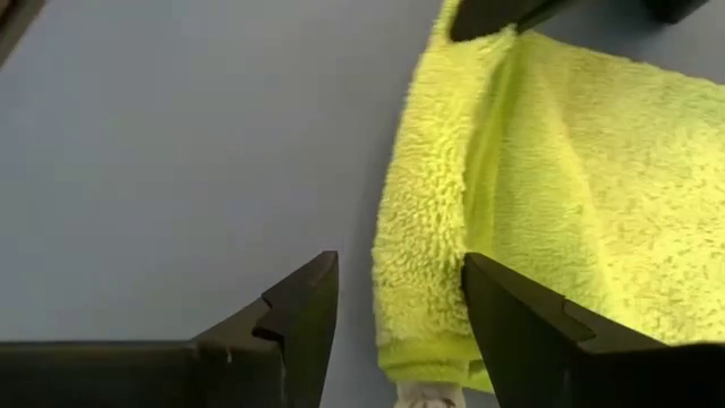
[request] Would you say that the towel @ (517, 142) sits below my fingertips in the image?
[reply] no
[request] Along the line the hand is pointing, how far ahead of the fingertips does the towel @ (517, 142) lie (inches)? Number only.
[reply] 2
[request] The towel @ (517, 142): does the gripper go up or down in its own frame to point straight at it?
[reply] up
